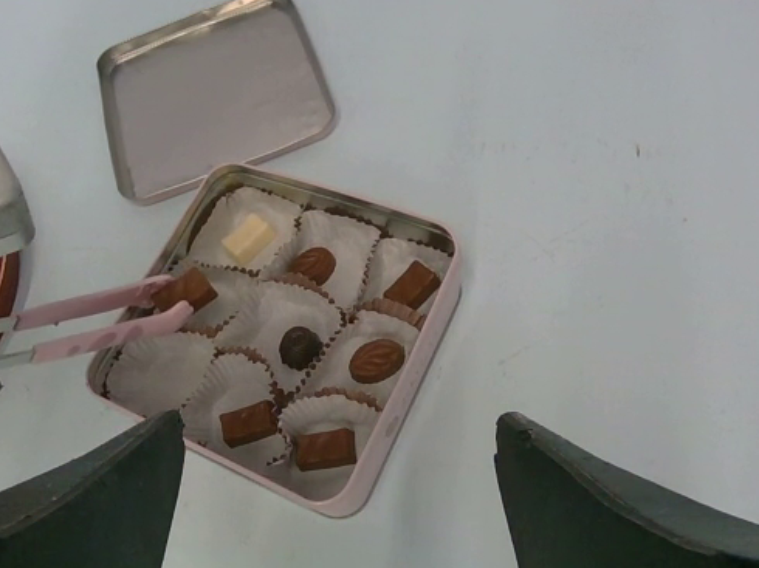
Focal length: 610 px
the lid at (219, 87) L-R distance from jaws - left: 10.3 cm
the lid at (219, 87) depth along approach from the fingertips - 41.9 cm
